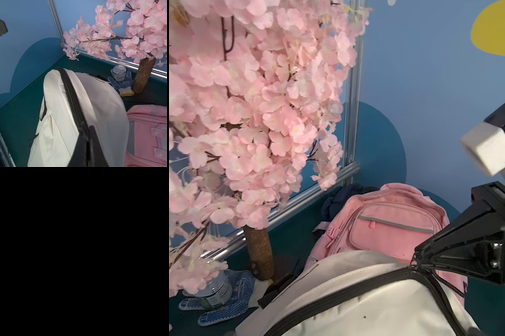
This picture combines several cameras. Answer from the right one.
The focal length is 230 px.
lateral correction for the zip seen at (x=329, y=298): left
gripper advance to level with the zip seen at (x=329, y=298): 3.6 inches
